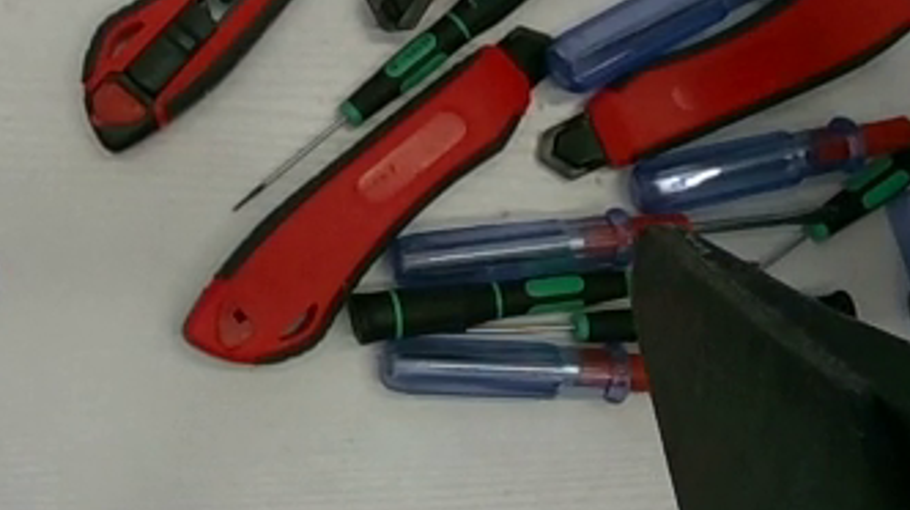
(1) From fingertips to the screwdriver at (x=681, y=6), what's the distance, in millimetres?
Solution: 261 millimetres.
